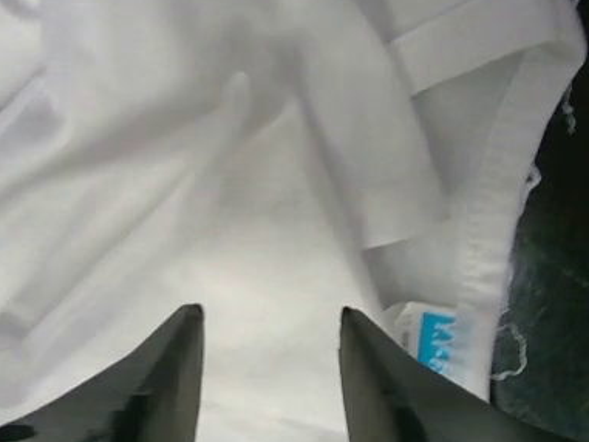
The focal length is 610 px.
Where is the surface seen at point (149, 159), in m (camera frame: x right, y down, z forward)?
(-0.043, -0.018, 0.178)

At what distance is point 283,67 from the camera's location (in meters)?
0.16

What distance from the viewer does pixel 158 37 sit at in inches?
6.11

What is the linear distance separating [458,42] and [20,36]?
124 mm

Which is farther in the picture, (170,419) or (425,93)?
(425,93)

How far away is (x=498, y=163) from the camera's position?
0.16m

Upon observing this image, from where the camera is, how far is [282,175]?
0.567 ft

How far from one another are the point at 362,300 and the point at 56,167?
10.3 centimetres

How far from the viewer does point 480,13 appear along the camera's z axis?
142mm

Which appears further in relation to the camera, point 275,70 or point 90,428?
point 275,70

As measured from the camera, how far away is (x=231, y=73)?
16.0 centimetres

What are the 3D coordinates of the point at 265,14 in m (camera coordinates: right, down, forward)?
(-0.007, -0.051, 0.151)

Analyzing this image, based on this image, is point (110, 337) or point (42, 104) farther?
point (110, 337)

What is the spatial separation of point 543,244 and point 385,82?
0.06 meters

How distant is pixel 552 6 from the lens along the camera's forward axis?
13.9cm

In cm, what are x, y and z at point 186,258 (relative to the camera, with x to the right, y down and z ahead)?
(-3.5, 1.2, 19.4)

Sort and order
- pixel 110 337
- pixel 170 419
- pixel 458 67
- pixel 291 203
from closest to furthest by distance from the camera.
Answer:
pixel 170 419 → pixel 458 67 → pixel 291 203 → pixel 110 337

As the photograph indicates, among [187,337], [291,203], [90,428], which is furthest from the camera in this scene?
[291,203]

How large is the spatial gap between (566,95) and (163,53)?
0.10 metres

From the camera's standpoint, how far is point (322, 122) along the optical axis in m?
0.17

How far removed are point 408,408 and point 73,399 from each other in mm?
49

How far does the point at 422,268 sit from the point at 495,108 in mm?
52

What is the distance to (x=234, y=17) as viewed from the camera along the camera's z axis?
153mm
